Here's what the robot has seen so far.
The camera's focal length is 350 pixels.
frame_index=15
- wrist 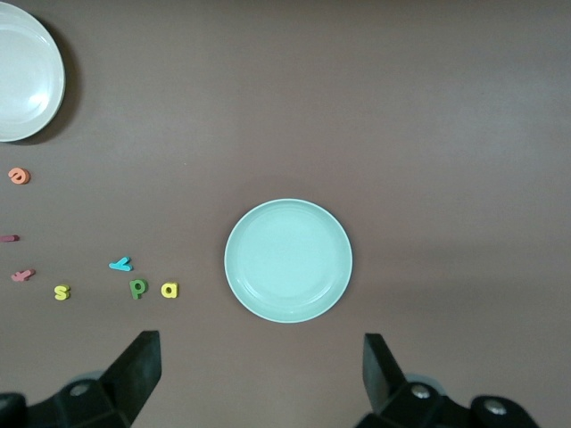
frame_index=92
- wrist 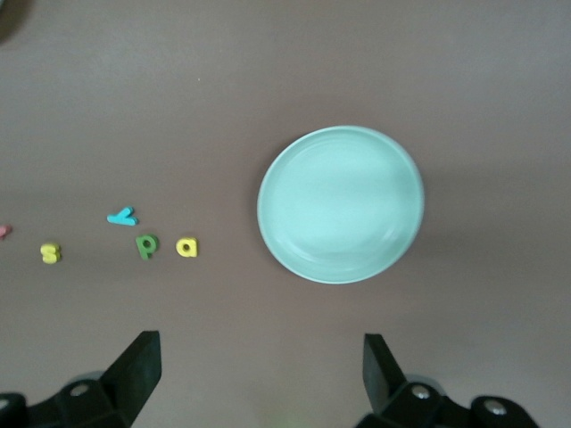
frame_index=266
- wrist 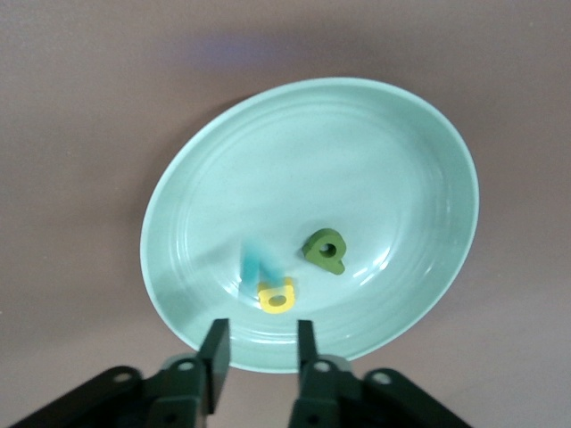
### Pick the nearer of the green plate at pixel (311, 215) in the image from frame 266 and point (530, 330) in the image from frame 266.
green plate at pixel (311, 215) in the image from frame 266

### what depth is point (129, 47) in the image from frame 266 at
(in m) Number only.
0.155

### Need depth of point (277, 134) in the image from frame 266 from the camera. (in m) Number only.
0.182

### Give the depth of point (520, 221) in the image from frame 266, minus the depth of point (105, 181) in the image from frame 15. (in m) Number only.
-0.291

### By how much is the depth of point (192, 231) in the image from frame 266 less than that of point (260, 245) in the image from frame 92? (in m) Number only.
0.261

